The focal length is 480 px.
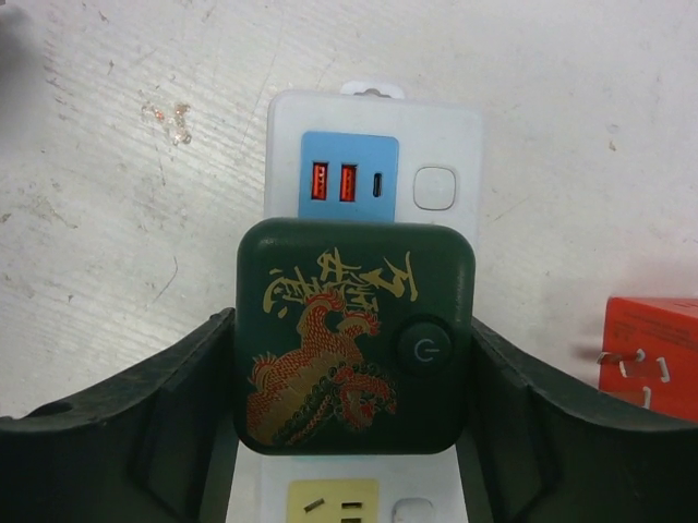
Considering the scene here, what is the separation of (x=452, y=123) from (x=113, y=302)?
14.7 cm

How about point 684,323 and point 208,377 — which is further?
point 684,323

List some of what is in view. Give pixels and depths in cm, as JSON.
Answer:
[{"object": "plug", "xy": [352, 337], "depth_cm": 10.9}, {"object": "USB panel", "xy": [350, 180], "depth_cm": 16.4}]

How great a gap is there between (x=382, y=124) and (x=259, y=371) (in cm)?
9.7

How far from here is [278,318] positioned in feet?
0.35

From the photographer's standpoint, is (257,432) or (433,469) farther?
(433,469)

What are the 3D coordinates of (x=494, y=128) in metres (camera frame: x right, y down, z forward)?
(0.062, -0.057, 0.200)

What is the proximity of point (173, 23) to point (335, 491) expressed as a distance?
0.19 m

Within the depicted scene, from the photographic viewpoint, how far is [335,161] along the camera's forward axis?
0.534ft

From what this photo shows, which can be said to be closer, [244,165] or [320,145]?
[320,145]

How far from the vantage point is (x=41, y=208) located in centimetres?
18.2

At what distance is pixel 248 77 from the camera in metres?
0.19

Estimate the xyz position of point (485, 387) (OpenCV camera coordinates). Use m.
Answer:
(0.029, 0.027, 0.100)

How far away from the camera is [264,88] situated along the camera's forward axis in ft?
0.61

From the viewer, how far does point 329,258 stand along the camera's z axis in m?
0.11

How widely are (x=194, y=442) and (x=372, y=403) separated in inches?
1.56

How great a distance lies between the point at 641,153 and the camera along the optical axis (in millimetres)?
209

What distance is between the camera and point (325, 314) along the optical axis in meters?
0.11
